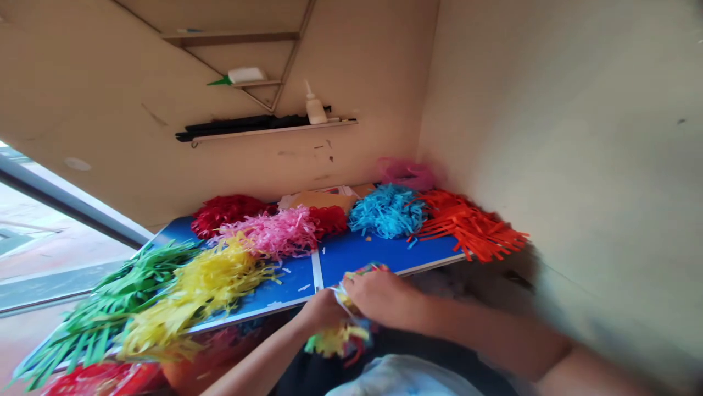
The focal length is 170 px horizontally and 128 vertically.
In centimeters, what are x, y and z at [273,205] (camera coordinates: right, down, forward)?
(-36.8, 4.7, 77.2)

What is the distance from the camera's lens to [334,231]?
60.7 centimetres

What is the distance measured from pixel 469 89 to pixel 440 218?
0.608 m

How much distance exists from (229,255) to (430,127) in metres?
0.929

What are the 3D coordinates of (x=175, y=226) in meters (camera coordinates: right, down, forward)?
(-0.731, 0.156, 0.701)

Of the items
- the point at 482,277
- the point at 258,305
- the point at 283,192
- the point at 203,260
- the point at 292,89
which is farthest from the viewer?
the point at 283,192

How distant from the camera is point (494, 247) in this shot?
490 millimetres

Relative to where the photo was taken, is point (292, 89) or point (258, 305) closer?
point (258, 305)

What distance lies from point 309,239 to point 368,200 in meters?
0.266

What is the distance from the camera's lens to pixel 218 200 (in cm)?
73.2

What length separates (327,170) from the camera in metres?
0.818

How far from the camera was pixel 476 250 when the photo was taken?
0.487 meters

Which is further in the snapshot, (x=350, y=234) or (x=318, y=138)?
(x=318, y=138)

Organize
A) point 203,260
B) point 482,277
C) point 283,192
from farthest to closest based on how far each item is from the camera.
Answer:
point 283,192 → point 482,277 → point 203,260

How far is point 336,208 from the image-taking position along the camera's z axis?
69.1cm

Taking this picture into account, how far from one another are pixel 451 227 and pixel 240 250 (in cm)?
65.0

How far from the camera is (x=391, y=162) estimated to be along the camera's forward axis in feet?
2.490

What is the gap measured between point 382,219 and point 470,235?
27.2 cm

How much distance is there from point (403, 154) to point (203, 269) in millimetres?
913

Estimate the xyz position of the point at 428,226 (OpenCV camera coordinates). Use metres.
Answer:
(0.234, 0.123, 0.563)

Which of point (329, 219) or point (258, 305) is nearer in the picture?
point (258, 305)

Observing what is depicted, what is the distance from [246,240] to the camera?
21.54 inches

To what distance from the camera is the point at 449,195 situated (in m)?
0.654
